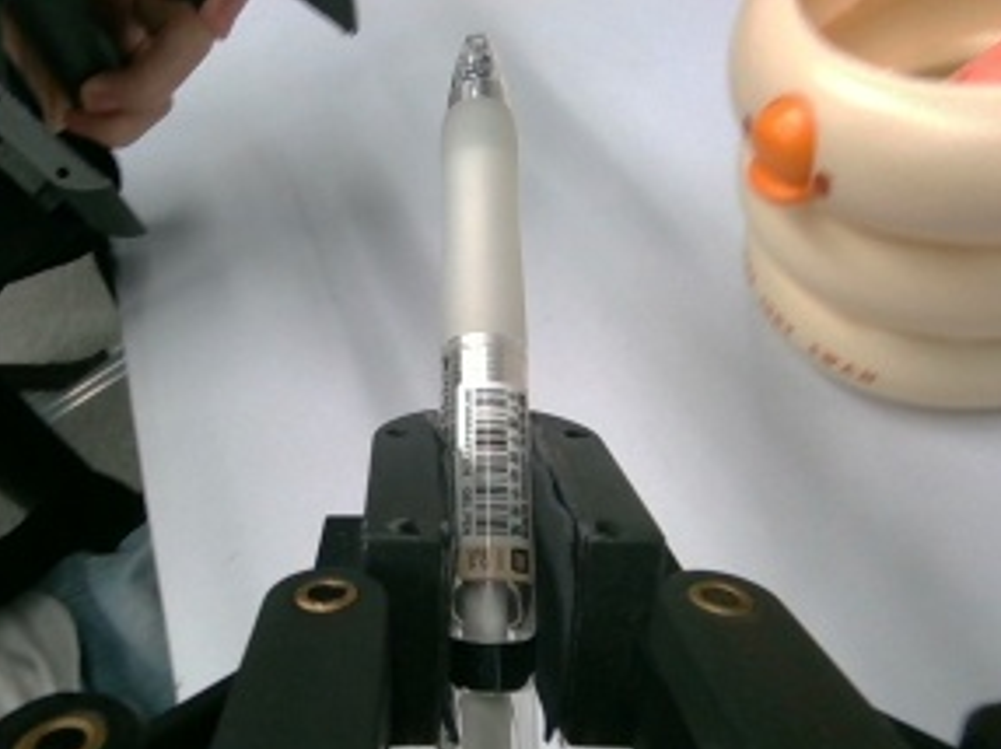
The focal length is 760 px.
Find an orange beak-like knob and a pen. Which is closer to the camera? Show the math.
Orange beak-like knob: pixel (785, 180), depth ≈ 15.0 cm
Pen: pixel (481, 414), depth ≈ 9.2 cm
Depths: 9.2 < 15.0
Answer: pen
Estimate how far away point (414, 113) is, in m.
0.350
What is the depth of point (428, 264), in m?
0.301
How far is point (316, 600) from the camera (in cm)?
7.0
